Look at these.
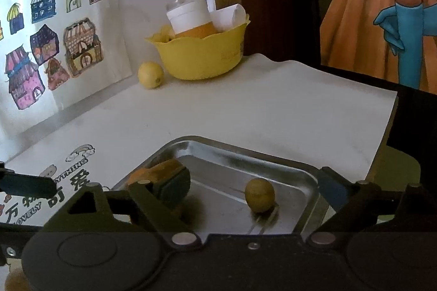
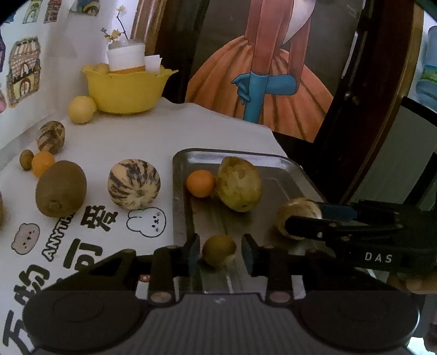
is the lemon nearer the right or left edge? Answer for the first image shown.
left
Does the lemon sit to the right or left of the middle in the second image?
left
